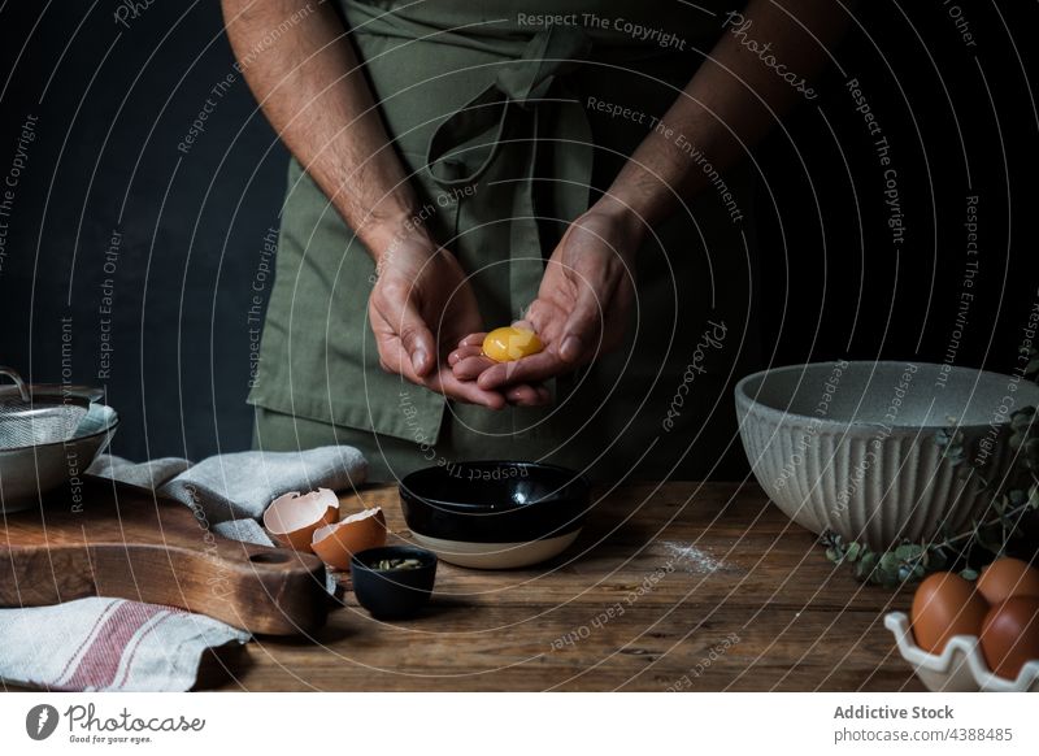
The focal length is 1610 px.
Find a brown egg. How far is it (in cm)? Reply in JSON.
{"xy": [946, 611], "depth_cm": 91.3}
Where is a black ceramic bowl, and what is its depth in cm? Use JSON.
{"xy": [495, 512], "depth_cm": 105.6}
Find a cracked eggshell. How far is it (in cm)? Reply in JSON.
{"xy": [350, 537], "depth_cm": 108.6}
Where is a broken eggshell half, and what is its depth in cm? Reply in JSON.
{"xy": [300, 517], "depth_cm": 114.2}
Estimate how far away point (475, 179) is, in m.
1.339
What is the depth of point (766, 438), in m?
1.072
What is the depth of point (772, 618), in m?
1.008
